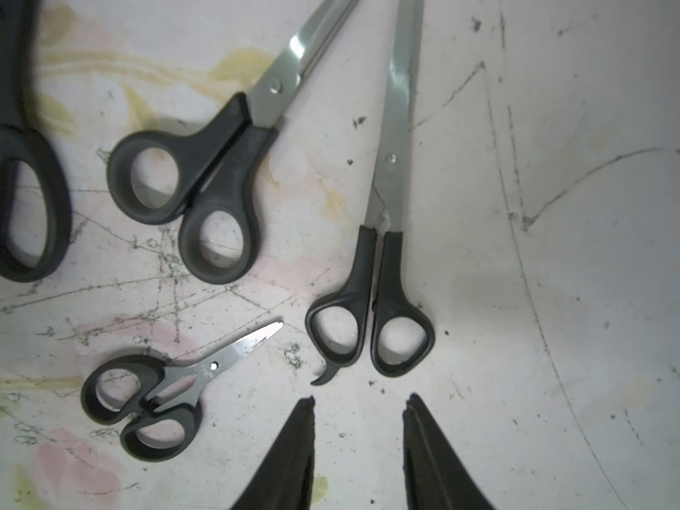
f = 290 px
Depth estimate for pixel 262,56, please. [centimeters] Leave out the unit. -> 10.2
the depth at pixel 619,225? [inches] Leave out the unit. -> 3.9
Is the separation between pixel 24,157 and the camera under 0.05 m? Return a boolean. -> false
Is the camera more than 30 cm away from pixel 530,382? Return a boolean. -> false
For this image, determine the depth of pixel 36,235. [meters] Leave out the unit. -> 0.139
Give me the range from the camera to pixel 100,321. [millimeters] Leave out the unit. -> 150
